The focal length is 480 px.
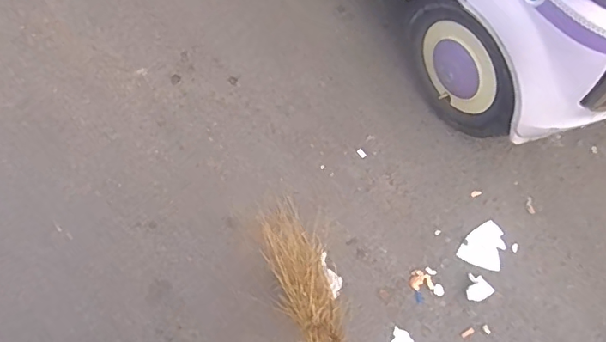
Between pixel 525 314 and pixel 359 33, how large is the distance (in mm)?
935

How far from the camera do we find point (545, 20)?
0.932 m

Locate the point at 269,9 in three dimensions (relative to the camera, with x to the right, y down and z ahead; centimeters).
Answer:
(-10.5, -51.3, 154.5)

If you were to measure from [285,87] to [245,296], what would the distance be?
618 millimetres

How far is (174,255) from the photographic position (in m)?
1.253

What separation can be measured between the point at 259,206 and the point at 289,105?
13.06 inches

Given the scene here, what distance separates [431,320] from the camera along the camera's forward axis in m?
1.202

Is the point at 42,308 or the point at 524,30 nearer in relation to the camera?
the point at 524,30

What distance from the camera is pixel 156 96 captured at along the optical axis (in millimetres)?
1419

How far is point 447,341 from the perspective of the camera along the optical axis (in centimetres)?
118.0

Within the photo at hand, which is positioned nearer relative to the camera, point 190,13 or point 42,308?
point 42,308

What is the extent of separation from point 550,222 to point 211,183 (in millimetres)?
927

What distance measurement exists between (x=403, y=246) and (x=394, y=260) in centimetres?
4.9

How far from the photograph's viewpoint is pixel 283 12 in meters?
1.540

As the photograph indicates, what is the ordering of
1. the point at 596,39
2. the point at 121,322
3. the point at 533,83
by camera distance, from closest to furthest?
the point at 596,39 → the point at 533,83 → the point at 121,322

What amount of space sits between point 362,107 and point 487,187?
0.414m

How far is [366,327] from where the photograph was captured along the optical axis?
119.3cm

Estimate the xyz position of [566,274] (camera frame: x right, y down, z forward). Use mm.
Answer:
(685, 269, 1261)

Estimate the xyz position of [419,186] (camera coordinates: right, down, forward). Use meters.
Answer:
(0.322, 0.042, 1.341)

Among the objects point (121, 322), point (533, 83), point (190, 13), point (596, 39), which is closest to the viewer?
point (596, 39)

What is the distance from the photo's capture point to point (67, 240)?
1.252 meters

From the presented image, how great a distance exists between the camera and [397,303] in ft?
4.000
